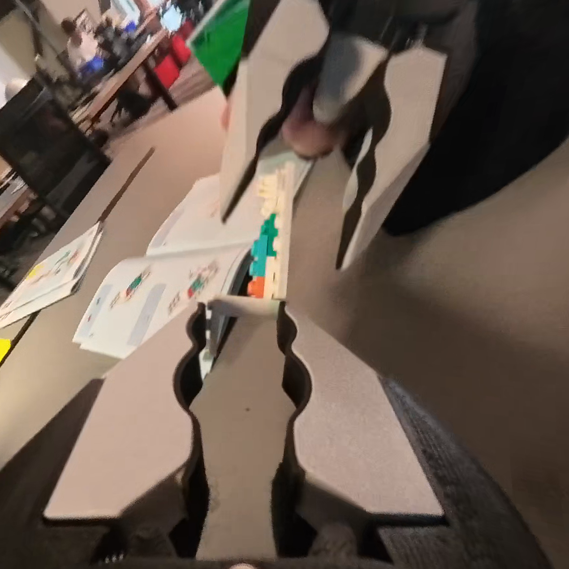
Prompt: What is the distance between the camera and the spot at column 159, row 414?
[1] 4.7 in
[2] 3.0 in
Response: [2] 3.0 in

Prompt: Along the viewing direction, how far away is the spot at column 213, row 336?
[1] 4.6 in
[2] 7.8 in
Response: [2] 7.8 in

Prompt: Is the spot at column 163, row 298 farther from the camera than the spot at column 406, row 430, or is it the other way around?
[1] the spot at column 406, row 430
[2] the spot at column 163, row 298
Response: [2] the spot at column 163, row 298

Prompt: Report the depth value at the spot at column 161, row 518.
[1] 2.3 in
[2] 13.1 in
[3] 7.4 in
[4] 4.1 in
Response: [1] 2.3 in

